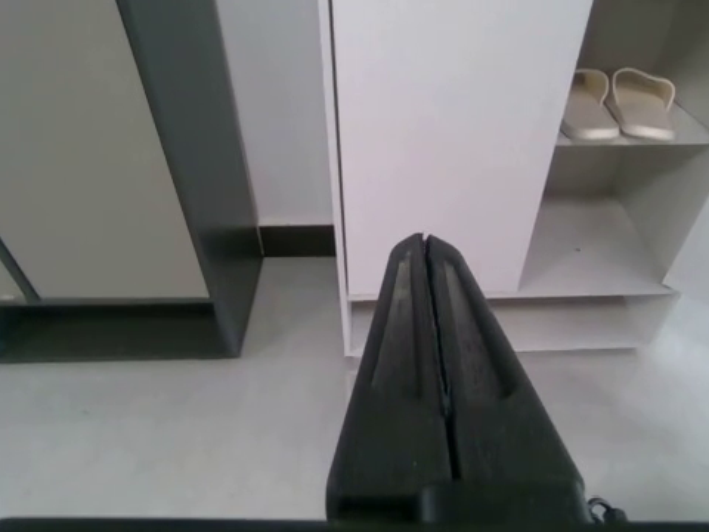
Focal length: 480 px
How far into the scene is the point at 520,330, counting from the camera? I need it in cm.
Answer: 74.6cm
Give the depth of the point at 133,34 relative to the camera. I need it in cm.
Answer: 46.3cm
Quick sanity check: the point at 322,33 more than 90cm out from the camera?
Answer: No
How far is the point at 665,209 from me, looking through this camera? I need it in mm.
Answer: 672mm
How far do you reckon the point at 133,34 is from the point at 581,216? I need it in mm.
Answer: 688mm
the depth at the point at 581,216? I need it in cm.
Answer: 78.8cm
